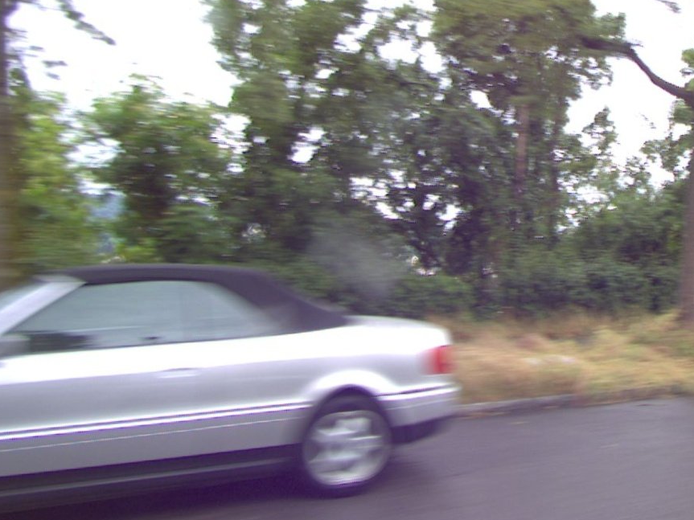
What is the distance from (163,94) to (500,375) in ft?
25.4

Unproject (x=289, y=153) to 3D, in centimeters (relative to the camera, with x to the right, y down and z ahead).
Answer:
(-85, -160, 1267)

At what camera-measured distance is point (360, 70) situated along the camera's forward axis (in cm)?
1368

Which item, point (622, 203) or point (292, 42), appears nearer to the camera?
point (292, 42)

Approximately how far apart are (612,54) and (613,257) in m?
4.61

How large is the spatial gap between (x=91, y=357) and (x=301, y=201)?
7.96 m

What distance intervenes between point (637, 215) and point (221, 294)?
11.7m

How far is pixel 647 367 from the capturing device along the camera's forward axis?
838 centimetres

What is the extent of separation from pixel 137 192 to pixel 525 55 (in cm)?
645

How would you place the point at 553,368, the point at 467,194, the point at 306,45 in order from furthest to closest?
1. the point at 467,194
2. the point at 306,45
3. the point at 553,368

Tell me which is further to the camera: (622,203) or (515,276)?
(622,203)

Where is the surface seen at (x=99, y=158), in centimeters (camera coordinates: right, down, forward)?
(-357, -145, 1251)

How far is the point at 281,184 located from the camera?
1191cm

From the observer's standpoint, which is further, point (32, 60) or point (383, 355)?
point (32, 60)

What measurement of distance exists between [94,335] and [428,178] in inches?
529

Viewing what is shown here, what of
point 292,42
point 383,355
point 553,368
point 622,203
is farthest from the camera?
point 622,203

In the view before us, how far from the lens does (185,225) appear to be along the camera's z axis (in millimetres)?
11614

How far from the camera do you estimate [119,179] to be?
12.9 metres

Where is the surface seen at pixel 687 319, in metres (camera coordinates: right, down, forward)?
(4.24, 0.73, 9.34)

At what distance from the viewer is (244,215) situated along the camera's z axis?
1262 cm

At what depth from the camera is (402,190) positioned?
18615 millimetres

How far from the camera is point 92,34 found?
9.05m

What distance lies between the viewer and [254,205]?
41.0 feet
